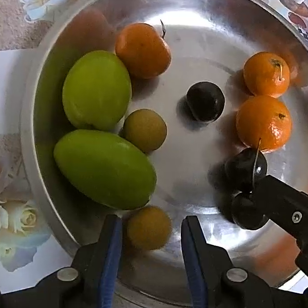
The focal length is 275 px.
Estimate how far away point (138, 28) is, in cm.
15.9
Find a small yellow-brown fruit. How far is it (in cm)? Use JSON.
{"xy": [148, 228], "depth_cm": 14.2}
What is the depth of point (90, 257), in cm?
8.8
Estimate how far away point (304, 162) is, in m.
0.201
